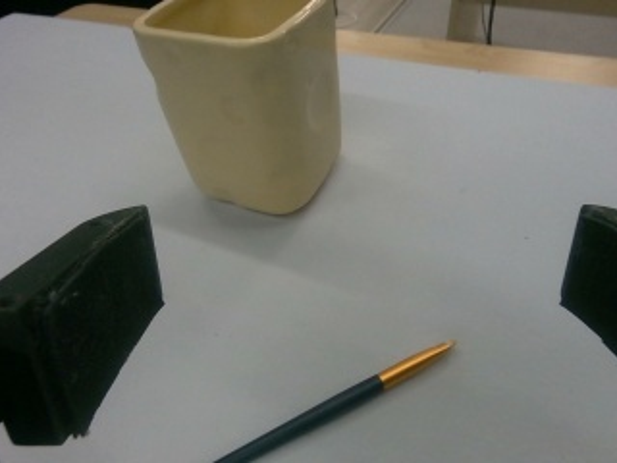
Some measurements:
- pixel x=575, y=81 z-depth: 14 inches
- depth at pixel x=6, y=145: 15 inches
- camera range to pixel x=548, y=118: 12 inches
